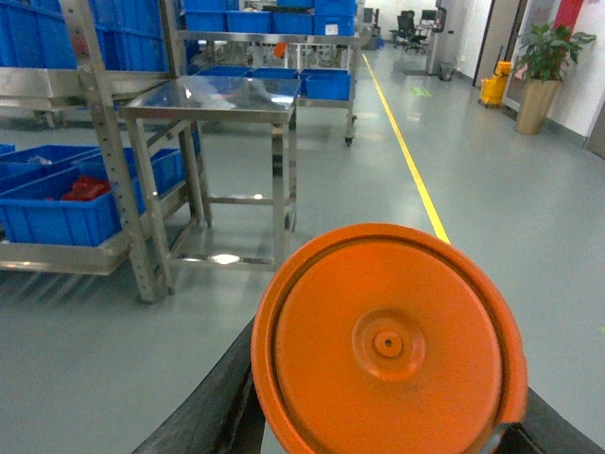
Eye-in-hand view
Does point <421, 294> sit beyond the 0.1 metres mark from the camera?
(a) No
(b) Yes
a
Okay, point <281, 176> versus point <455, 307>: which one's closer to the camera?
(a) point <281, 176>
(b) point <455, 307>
b
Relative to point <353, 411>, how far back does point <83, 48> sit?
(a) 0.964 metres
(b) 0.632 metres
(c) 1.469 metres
a
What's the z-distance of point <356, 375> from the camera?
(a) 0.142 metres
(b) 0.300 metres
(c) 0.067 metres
c
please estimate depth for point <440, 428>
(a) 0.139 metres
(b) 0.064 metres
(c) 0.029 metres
b
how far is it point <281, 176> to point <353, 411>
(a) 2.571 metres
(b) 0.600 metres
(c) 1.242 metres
c
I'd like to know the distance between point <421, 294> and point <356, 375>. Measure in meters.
0.018 metres.
